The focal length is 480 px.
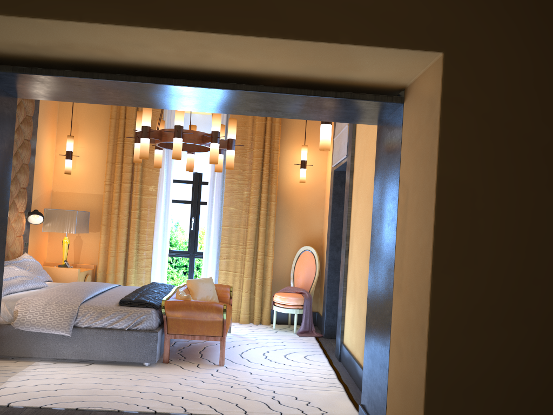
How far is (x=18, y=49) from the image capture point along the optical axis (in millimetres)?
2515

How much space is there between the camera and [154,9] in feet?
7.00

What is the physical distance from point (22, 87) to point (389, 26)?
2.19 metres

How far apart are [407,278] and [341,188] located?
3768 millimetres

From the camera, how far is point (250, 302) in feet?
22.2

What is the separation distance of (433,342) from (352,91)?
1.52 metres

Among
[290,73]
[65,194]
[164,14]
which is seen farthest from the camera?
[65,194]

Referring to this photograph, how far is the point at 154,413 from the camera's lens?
3.37 m

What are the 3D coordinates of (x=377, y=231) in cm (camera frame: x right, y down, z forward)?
(66, 9, 313)

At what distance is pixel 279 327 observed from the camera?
6610mm

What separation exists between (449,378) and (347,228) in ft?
9.86

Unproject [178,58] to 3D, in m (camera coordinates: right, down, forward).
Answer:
(-0.51, -0.83, 2.50)

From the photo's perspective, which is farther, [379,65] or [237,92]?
[237,92]

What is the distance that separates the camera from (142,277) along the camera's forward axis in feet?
22.0

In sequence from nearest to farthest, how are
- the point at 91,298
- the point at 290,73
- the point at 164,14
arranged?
the point at 164,14, the point at 290,73, the point at 91,298

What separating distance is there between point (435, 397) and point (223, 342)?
2.75 metres

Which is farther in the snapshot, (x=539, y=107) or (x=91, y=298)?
(x=91, y=298)

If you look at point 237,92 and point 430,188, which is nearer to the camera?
point 430,188

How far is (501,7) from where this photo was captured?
2215 millimetres

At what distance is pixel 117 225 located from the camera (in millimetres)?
6646

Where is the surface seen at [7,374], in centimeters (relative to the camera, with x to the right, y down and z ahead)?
(-222, 129, 396)

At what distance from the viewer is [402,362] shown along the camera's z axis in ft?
8.13

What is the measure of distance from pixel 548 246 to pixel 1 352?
4417mm
